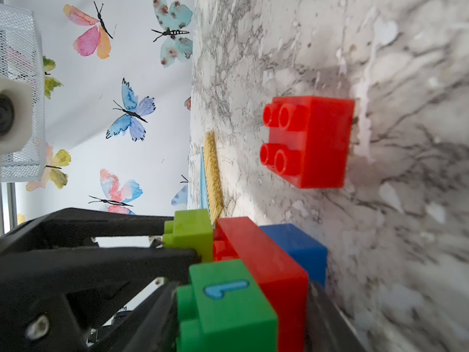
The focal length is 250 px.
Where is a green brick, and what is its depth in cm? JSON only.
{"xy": [226, 345], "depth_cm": 6.1}
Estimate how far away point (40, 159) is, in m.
0.522
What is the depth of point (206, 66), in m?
0.389
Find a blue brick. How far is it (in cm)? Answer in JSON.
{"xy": [306, 250], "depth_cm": 10.4}
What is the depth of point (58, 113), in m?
0.581
